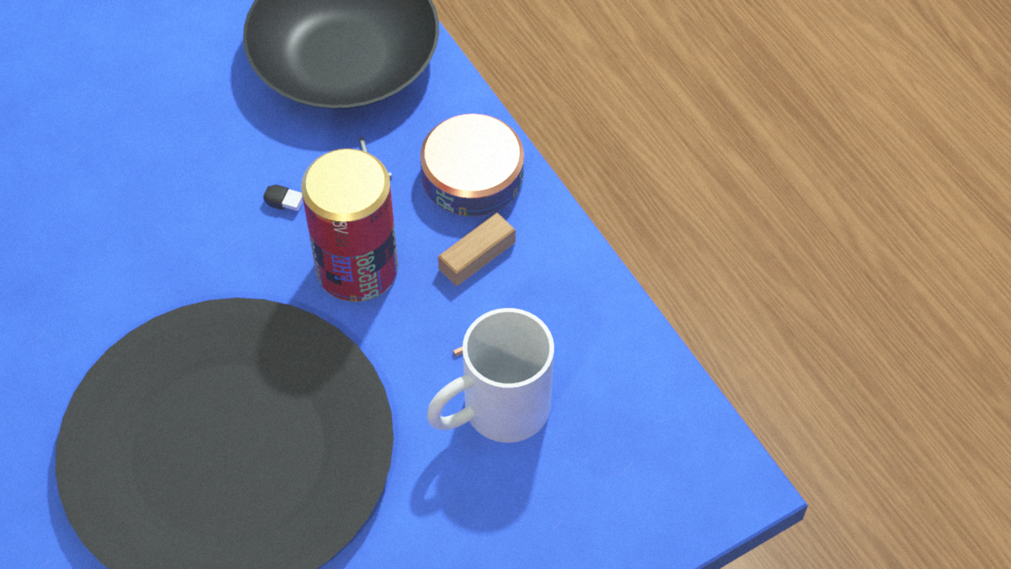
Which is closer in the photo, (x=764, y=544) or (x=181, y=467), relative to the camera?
(x=181, y=467)

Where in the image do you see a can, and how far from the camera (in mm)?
(472, 164), 1334 mm

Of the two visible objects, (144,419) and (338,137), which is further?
(338,137)

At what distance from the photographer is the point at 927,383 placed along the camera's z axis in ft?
6.720

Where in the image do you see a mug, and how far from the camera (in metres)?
(502, 360), 1.261 metres

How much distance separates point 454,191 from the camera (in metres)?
1.322

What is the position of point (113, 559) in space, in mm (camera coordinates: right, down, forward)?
(-280, 196, 1175)

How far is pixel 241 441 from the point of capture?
1.237 m

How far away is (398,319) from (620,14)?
117.2 centimetres

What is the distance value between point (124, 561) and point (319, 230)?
0.278m

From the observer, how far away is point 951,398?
2.037 metres

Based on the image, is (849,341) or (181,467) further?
(849,341)

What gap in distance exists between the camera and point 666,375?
127.2cm

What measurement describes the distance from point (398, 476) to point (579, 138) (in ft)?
3.583

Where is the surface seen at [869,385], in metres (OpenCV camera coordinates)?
(0.453, 0.126, 2.046)

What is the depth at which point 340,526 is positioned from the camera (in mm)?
1190

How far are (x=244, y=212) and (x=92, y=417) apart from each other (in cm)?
21.8

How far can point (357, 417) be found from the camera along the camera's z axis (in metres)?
1.239

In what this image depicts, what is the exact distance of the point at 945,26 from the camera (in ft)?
7.721
